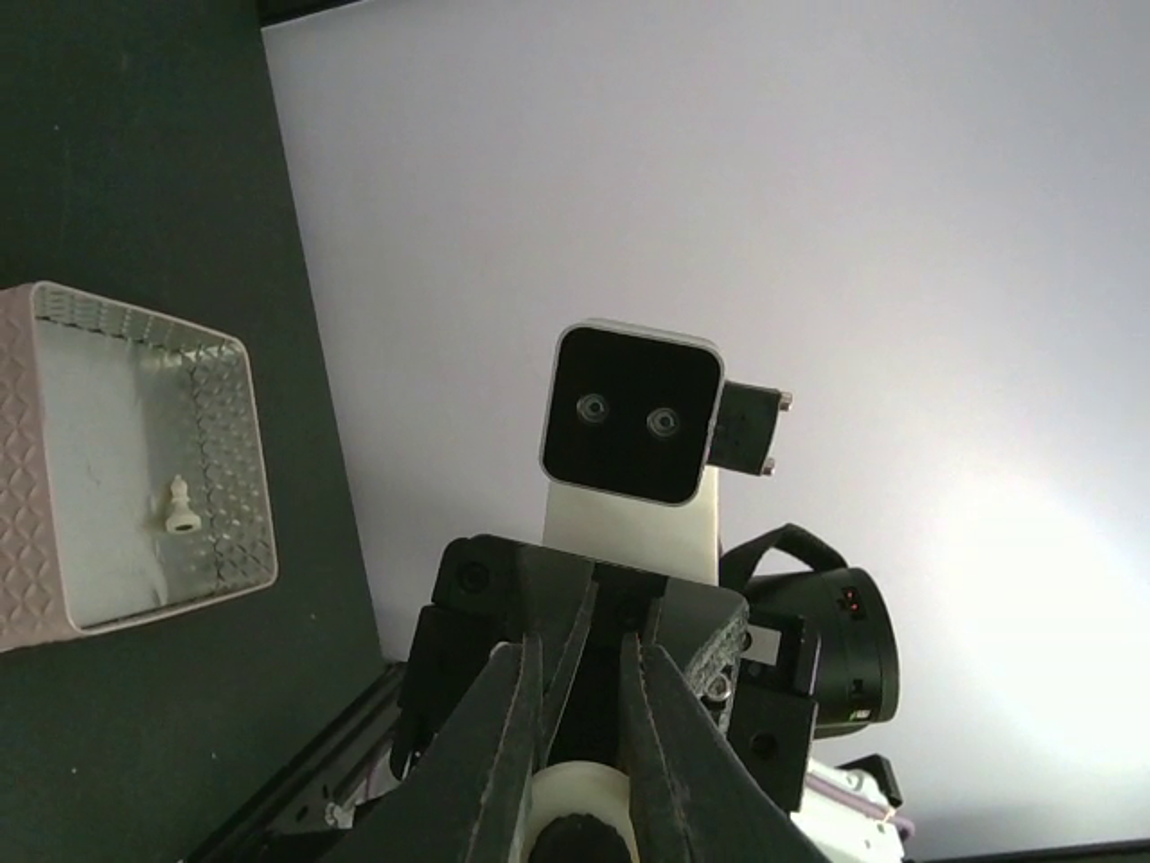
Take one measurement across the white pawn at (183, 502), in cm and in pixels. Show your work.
Actual size ≈ 3.4 cm
Endpoints: (183, 480), (183, 533)
Size in pixels = 533 - 480 = 53 px
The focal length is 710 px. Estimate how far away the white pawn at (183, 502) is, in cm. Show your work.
Depth = focal length * actual size / size in pixels = 710 * 3.4 / 53 = 45.5 cm
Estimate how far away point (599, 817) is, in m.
0.078
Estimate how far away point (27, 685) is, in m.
0.339
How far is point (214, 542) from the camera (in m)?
0.486
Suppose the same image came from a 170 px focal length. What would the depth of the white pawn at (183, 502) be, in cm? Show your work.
Depth = focal length * actual size / size in pixels = 170 * 3.4 / 53 = 10.9 cm
